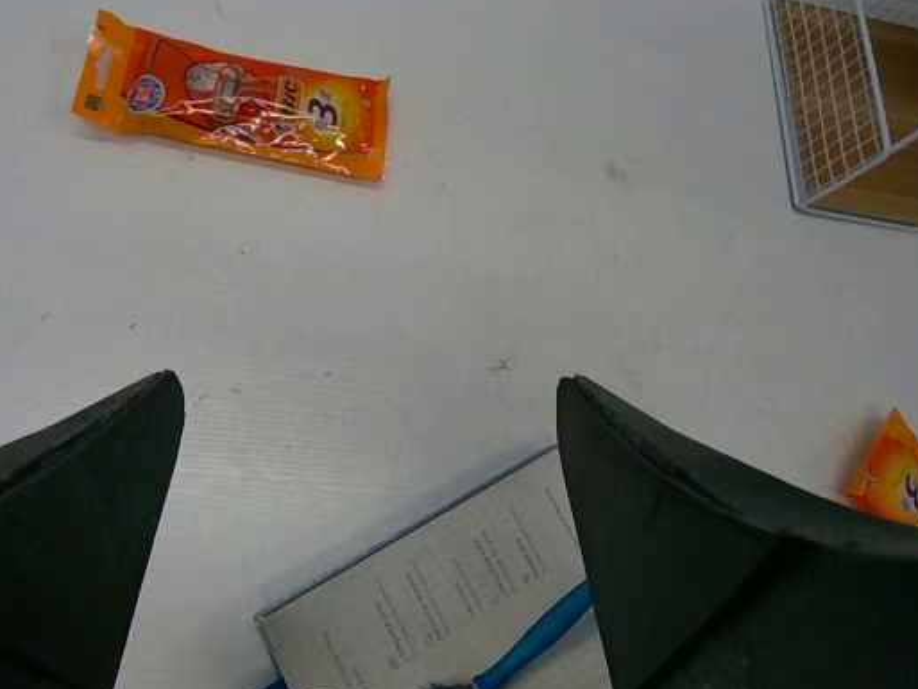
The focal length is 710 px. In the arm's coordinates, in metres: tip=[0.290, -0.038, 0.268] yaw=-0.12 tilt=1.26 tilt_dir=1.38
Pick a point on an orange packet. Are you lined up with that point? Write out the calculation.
Orange packet: pixel (154, 83)
Going straight down, the gripper lands at: (289, 499)
Offset right in the picture ≈ -0.099 m
Offset up in the picture ≈ 0.233 m
Picture right, in the arm's axes = (cos(yaw), sin(yaw)) = (cos(-0.12), sin(-0.12)) = (0.993, -0.120)
Picture up, in the arm's axes = (-sin(yaw), cos(yaw)) = (0.120, 0.993)
Move = offset right × picture right + offset up × picture up = -0.099 × (0.993, -0.120) + 0.233 × (0.120, 0.993) = (-0.070, 0.243) m
Target = tip + move = (0.290, -0.038) + (-0.070, 0.243) = (0.220, 0.205) m
Distance to move = √((-0.070)² + 0.243²) = 0.253 m
Lined up (within 0.02 m)? 0.253 ≥ 0.02, so no
